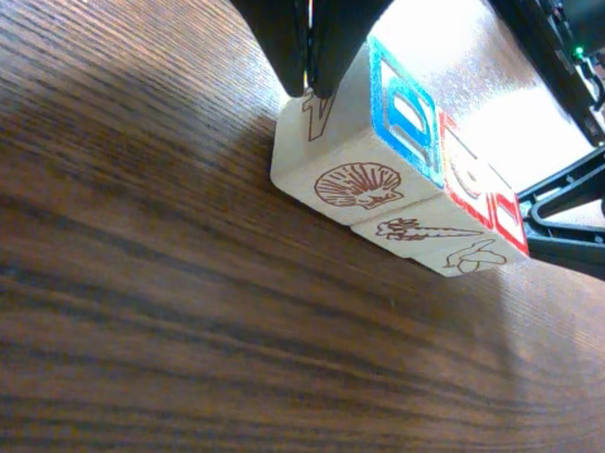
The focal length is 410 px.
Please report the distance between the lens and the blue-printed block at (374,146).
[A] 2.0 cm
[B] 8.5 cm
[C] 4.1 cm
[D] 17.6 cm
B

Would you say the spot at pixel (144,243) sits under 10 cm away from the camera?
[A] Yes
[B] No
A

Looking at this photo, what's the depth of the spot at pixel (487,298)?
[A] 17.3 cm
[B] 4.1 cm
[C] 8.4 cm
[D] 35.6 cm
A

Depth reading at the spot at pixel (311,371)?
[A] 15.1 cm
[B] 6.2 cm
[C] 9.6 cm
C

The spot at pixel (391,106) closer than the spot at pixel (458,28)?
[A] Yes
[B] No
A

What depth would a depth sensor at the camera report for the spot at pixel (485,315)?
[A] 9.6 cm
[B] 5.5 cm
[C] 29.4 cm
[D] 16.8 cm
D

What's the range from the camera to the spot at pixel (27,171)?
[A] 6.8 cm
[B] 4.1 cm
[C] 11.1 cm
A

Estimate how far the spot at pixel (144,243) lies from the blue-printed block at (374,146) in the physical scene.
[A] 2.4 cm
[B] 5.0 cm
B

